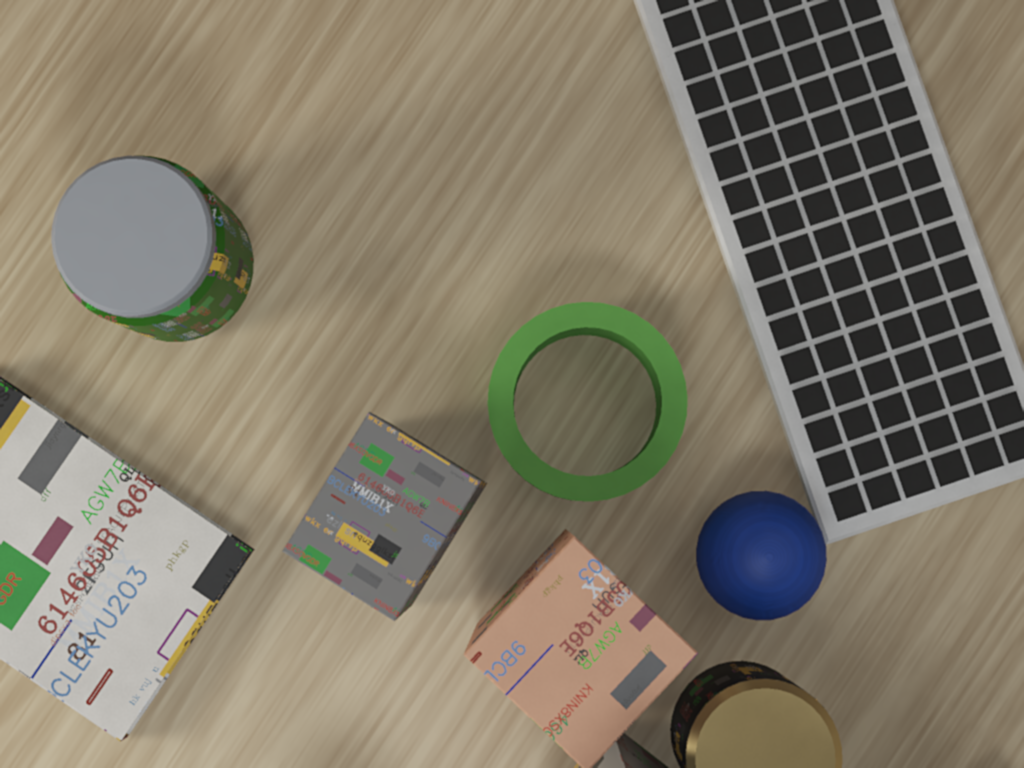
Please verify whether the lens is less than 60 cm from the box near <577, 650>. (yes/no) No.
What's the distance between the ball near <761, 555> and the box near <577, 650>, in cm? 17.3
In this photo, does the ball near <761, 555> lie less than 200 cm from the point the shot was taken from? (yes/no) Yes.
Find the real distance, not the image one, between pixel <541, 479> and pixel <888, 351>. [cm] 19.8
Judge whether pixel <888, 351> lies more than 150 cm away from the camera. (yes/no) No.
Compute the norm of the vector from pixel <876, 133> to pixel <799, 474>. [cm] 18.6
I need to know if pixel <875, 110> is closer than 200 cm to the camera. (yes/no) Yes.
